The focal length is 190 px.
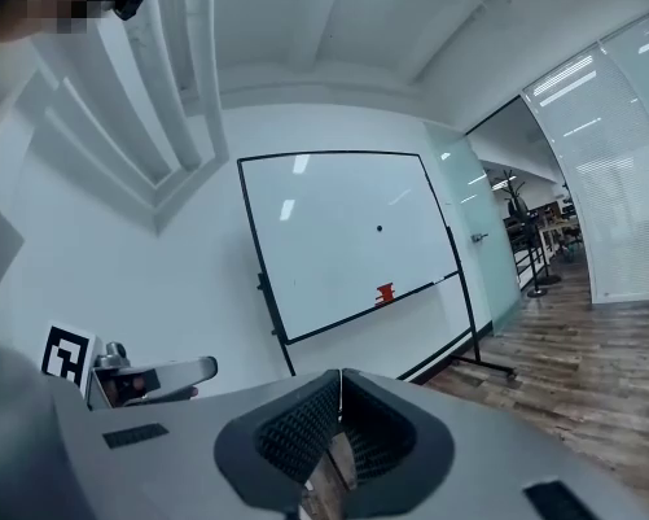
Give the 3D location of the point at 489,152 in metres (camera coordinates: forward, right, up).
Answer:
(2.267, 2.523, 1.747)

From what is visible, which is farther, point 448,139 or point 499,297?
point 448,139

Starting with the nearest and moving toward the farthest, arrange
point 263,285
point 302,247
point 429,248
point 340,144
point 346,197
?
point 263,285
point 302,247
point 346,197
point 429,248
point 340,144

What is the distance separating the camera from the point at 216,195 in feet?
3.851

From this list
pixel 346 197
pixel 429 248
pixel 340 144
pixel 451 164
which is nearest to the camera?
pixel 346 197

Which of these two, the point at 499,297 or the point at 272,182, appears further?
the point at 499,297

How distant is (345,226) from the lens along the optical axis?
0.986 meters

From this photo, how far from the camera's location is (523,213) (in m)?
1.843

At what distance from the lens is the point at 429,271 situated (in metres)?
1.085

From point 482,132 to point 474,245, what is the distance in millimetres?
1871

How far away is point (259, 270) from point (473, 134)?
3.186 meters

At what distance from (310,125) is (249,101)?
1.830 ft

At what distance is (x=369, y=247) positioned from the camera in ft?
3.286

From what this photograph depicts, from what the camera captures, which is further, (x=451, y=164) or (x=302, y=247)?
(x=451, y=164)

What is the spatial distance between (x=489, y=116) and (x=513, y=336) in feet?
8.083

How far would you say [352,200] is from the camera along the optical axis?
102.4 cm

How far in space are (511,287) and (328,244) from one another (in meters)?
2.229

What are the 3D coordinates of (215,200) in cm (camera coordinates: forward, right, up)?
(116.6, -69.6, 38.2)

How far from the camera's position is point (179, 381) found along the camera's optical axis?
158 mm

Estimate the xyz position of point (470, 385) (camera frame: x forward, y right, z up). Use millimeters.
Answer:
(1017, 1031, -897)

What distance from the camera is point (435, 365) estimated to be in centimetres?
133.7

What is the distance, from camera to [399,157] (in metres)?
1.191

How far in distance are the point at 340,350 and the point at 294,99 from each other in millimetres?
2044
